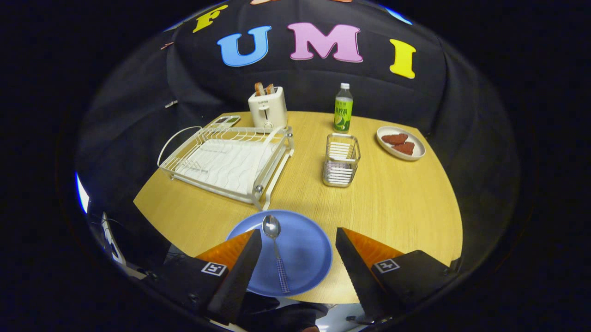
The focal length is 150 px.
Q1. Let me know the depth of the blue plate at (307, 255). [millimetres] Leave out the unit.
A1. 232

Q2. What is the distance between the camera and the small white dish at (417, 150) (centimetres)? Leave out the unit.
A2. 42.2

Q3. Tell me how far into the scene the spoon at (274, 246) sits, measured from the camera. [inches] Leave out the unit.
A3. 9.7

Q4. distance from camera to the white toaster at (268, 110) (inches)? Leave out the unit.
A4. 18.6

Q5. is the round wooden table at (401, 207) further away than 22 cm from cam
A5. yes

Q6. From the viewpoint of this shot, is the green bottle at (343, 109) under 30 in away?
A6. yes

